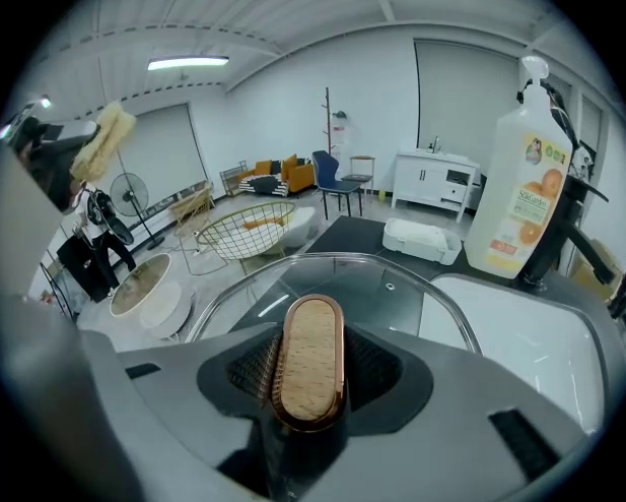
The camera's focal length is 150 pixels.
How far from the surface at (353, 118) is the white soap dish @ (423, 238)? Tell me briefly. Looks like 274.2 centimeters.
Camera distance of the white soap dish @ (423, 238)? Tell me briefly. About 20.1 centimeters from the camera.
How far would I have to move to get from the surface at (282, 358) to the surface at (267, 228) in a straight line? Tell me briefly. Just about 89.4 centimeters.
